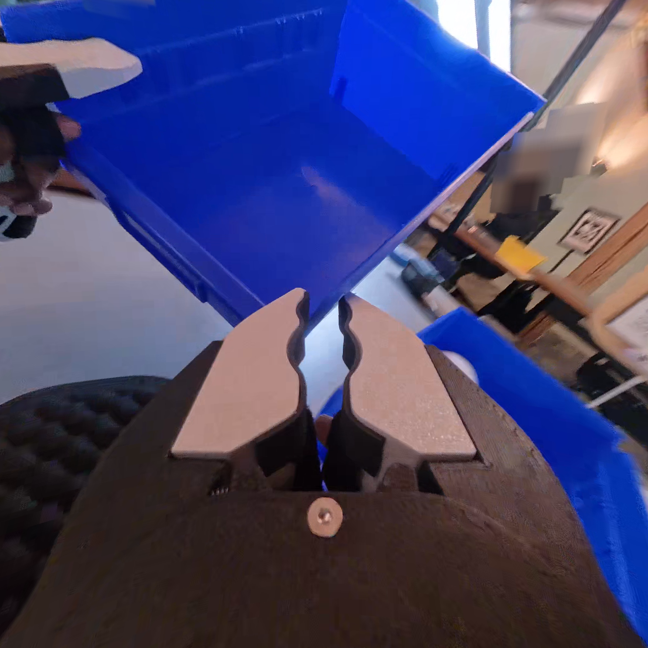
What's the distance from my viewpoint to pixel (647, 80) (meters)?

4.046 m

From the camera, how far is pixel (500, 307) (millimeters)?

1947 mm

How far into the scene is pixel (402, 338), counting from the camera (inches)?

3.8 in

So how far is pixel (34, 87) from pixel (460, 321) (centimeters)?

41.7 cm

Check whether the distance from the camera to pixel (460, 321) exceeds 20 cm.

yes

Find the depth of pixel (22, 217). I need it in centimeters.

19.7 cm

